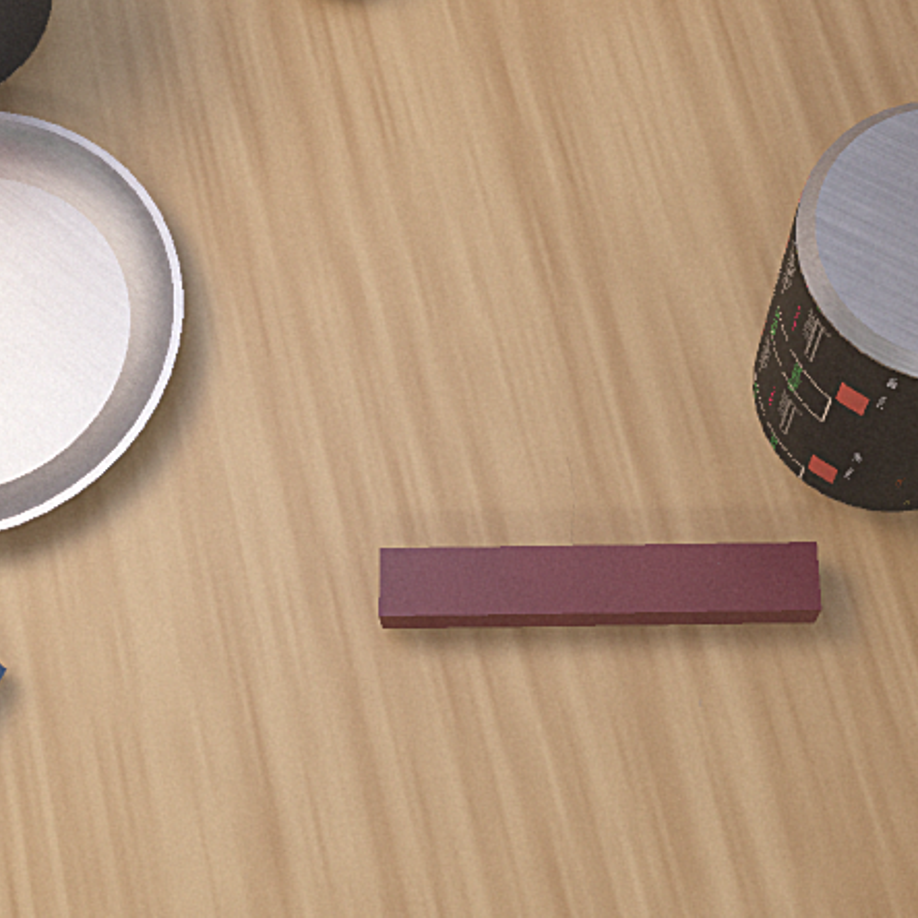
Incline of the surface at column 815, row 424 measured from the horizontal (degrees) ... 90
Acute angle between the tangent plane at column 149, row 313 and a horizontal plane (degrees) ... 24
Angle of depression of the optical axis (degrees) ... 71
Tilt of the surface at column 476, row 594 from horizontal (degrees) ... 0
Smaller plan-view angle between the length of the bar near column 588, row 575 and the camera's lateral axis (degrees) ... 0
